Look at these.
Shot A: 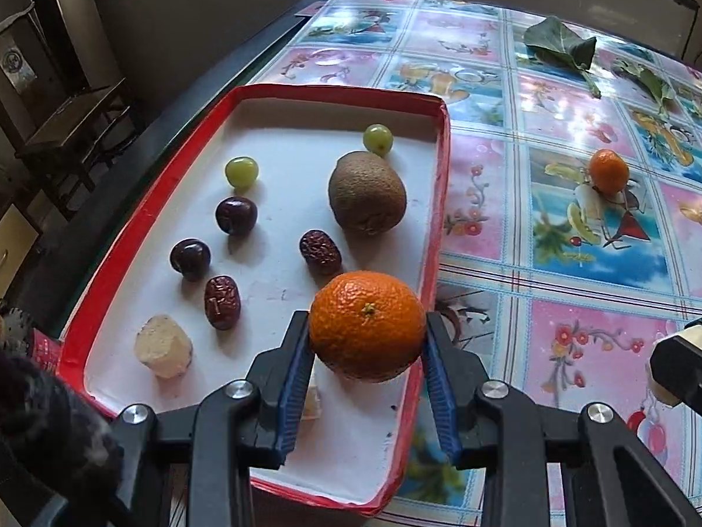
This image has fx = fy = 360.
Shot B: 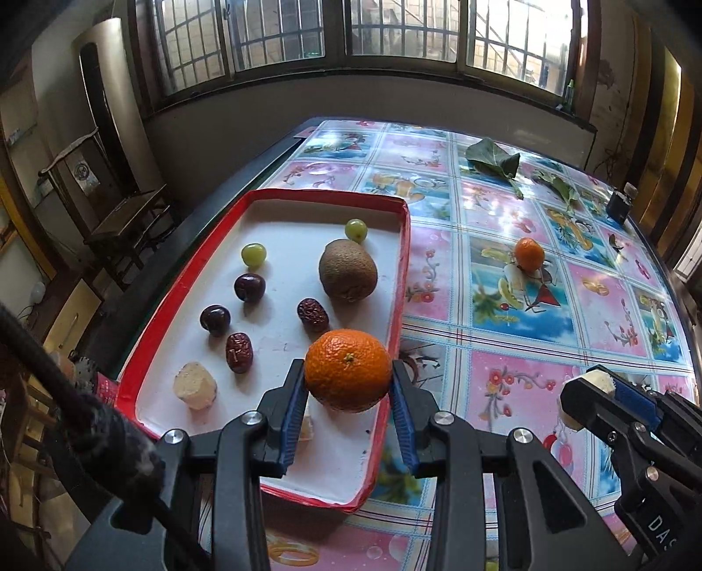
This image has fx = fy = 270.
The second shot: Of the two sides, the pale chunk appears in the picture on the left.
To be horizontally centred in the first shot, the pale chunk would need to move right.
